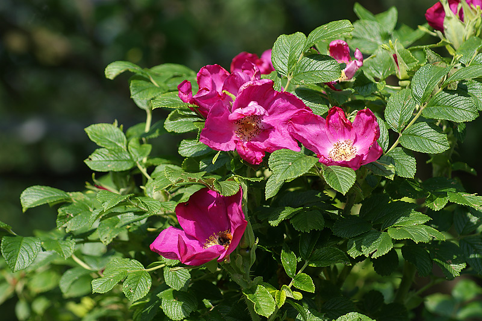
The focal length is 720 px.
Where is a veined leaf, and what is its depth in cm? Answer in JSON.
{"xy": [451, 107], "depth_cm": 53.3}
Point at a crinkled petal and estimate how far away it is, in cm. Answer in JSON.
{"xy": [203, 215], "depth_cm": 54.0}
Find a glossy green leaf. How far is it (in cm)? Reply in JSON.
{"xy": [425, 139], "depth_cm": 52.7}
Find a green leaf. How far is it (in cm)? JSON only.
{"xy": [416, 233], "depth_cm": 50.3}
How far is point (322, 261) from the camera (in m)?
0.526
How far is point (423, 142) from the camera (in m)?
0.525
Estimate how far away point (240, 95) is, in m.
0.514
